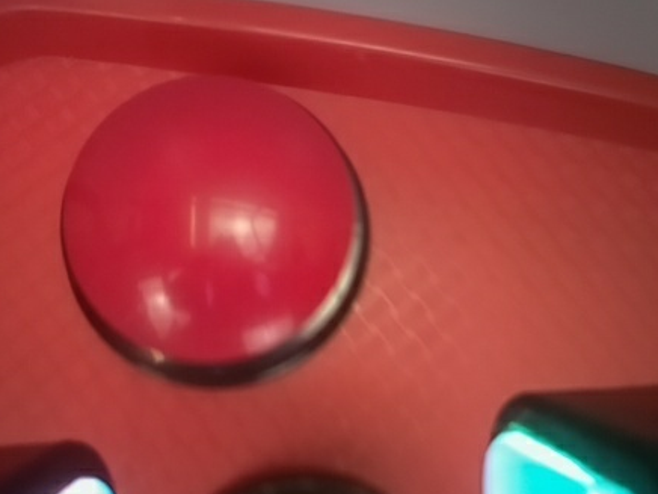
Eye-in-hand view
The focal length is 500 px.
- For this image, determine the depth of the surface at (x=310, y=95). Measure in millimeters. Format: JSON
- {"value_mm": 168}
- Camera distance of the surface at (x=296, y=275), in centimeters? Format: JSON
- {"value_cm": 12.1}
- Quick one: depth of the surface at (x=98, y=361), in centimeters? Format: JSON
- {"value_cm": 14.5}
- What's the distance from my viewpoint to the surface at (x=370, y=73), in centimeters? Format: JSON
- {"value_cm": 16.3}
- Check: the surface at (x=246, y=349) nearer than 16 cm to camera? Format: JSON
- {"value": true}
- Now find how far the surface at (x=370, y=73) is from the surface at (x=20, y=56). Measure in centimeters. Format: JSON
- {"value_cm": 11.5}
